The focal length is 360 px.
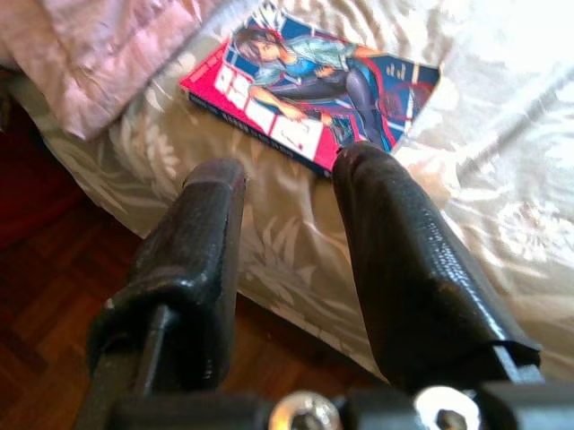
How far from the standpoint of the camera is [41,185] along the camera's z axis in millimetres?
742

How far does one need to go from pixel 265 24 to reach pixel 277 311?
33.9cm

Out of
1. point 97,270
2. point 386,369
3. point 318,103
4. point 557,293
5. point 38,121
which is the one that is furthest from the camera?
point 97,270

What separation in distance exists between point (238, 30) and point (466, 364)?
387 mm

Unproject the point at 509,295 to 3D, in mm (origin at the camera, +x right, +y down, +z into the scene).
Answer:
(171, 63, 271)

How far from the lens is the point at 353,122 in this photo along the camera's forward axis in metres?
0.321

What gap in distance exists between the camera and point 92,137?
1.162 ft

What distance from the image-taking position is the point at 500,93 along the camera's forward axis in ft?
1.167

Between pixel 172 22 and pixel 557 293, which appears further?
pixel 172 22

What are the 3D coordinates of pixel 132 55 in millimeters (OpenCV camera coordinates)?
(-148, -152, 352)

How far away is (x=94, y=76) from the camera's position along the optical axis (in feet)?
1.133

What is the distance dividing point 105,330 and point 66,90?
14.08 inches

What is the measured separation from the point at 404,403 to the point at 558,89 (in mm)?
427

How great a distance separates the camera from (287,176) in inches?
12.29

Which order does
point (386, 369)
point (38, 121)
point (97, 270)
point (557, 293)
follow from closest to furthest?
1. point (386, 369)
2. point (557, 293)
3. point (38, 121)
4. point (97, 270)

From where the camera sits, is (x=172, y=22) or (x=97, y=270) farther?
(x=97, y=270)

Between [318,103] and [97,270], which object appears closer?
[318,103]

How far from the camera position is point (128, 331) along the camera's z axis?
67 millimetres

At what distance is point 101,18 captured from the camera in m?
0.354

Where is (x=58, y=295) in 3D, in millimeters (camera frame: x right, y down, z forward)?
(-460, 172, 740)

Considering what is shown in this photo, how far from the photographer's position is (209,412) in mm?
51

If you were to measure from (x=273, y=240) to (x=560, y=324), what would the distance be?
0.228m

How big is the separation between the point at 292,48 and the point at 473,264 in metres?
0.346
